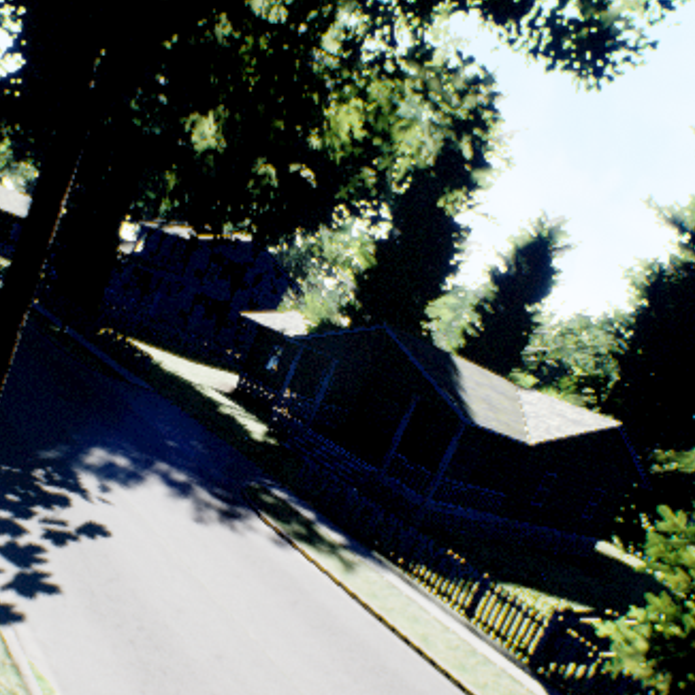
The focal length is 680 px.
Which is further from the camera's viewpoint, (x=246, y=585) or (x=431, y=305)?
(x=431, y=305)

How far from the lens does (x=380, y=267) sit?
3967cm

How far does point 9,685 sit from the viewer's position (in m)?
7.27

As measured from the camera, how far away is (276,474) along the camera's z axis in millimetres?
24346

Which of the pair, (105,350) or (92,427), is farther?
(105,350)

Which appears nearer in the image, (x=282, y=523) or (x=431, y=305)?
(x=282, y=523)

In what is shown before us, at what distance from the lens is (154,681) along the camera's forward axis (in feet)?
29.2

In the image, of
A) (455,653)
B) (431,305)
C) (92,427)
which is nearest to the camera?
(455,653)

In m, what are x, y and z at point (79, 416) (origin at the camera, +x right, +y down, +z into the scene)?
(-8.44, 2.17, 20.39)

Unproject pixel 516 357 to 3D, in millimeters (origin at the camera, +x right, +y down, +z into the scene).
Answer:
(10386, 783, 45539)

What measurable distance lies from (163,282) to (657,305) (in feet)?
116

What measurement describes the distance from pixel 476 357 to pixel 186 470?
29.8 meters

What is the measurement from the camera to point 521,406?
109ft

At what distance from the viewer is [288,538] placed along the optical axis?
1754 centimetres

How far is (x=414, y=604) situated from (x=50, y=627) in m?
10.1

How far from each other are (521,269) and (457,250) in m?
7.58

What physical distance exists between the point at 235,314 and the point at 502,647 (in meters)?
44.8

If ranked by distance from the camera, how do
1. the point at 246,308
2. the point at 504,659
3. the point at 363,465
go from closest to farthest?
1. the point at 504,659
2. the point at 363,465
3. the point at 246,308

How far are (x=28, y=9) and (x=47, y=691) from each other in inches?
1318

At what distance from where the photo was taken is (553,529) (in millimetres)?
33113

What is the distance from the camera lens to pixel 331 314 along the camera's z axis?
41.6 meters

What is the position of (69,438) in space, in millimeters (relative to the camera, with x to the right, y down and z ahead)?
(-7704, 2498, 17809)

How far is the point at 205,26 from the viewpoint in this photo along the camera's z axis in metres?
6.99
